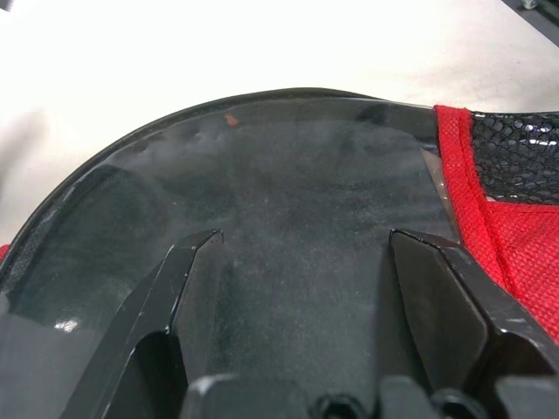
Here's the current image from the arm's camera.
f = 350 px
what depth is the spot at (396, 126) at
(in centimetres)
13.8 cm from the camera.
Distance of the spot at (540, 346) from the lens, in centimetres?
About 5.6 cm.
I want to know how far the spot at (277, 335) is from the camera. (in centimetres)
Maybe 9.8 cm.
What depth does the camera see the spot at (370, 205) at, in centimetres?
12.0 cm or so.
